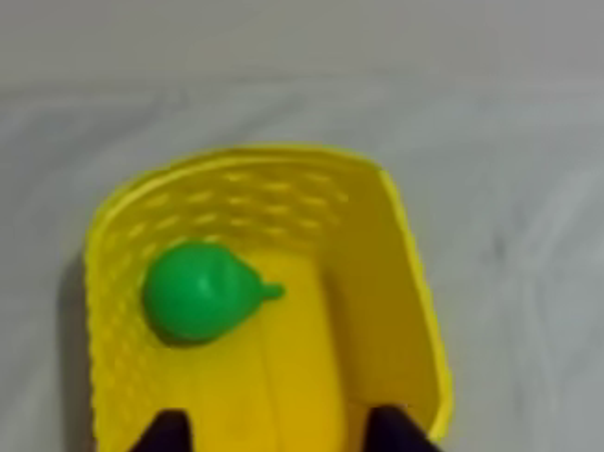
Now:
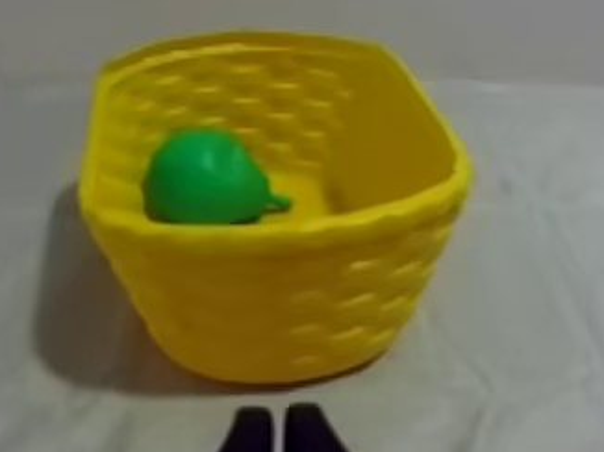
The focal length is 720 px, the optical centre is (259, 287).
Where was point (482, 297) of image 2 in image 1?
[460, 415]
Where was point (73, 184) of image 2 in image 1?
[76, 259]
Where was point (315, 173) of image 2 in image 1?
[311, 254]
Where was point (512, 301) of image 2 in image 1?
[486, 418]
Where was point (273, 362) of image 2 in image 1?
out of view
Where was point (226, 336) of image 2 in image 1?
out of view
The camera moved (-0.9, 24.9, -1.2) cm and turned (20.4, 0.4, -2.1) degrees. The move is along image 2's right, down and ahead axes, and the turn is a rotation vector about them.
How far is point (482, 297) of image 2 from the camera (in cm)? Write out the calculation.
Same point in image 1: (460, 415)
Lens distortion: too large to triangulate
Depth ≈ 43.0 cm
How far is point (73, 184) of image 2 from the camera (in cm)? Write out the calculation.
Same point in image 1: (76, 259)
Lens distortion: too large to triangulate
Depth ≈ 54.4 cm
